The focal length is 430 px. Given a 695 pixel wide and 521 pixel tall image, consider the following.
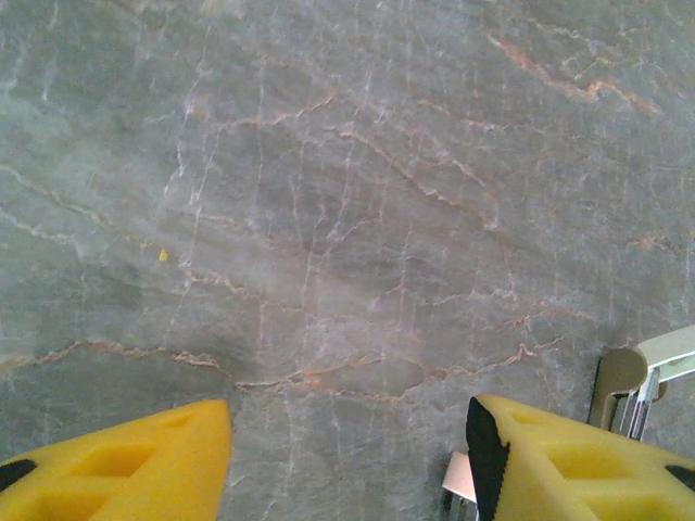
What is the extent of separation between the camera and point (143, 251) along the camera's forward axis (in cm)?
13.6

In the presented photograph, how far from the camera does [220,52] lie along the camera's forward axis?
15.4 cm

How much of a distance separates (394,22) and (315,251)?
0.380ft

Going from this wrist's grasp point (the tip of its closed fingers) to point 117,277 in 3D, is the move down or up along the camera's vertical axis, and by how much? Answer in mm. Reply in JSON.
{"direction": "up", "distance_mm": 30}

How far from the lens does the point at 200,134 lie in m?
0.148

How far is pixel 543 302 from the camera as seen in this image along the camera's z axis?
23.5 cm

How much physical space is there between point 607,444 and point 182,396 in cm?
11.9

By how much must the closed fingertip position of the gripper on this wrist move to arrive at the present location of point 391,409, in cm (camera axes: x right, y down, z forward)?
(2.0, 2.8, 8.6)

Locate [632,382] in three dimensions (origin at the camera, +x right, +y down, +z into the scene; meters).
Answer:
(0.163, 0.068, 0.237)

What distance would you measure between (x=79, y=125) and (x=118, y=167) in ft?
0.053

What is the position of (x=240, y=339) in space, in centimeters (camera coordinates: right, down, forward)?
(-3.6, 2.7, 15.0)

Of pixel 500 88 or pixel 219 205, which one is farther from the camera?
pixel 500 88

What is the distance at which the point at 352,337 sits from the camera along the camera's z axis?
172 millimetres

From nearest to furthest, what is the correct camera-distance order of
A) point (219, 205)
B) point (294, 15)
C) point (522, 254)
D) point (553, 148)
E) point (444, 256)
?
point (219, 205) → point (294, 15) → point (444, 256) → point (522, 254) → point (553, 148)

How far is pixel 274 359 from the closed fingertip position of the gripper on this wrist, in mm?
67

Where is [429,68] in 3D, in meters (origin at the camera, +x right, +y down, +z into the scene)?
(0.042, -0.093, 0.205)

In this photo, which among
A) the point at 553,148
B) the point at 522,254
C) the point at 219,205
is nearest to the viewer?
the point at 219,205

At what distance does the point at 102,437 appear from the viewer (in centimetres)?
7.3

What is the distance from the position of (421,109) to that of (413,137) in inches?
0.62

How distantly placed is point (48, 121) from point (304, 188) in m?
0.085

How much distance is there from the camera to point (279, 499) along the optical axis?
15.3 cm

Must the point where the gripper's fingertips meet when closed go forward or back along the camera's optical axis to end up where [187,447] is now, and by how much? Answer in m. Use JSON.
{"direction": "back", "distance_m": 0.021}

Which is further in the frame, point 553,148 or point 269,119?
point 553,148

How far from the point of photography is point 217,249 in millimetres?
148

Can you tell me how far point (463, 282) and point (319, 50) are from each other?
0.401ft

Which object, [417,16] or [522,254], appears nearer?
[417,16]

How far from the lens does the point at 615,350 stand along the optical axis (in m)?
0.253
